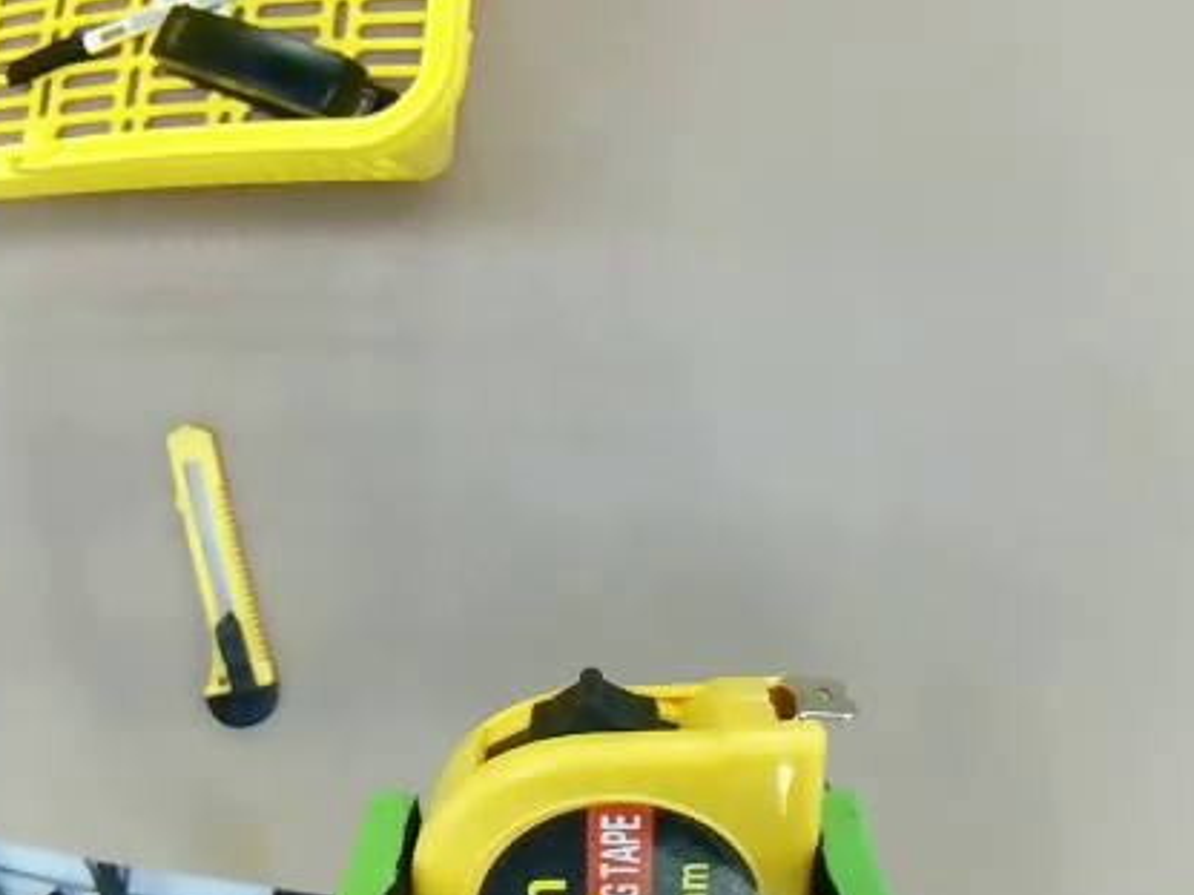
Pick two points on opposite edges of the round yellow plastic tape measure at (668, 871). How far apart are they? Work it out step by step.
Real size ≈ 4.9 cm
Endpoints: (414, 860), (810, 878)
Size in pixels = √((810 - 414)² + (878 - 860)²) = 396 px
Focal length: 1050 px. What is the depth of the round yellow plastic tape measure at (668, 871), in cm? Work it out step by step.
Depth = focal length · real size / size in pixels = 1050 · 4.9 / 396 = 13.0 cm
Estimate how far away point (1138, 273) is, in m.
0.45
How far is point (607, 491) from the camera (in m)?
0.47
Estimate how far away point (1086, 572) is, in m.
0.46
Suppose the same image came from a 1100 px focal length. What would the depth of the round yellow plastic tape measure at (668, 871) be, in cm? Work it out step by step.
Depth = focal length · real size / size in pixels = 1100 · 4.9 / 396 = 13.6 cm
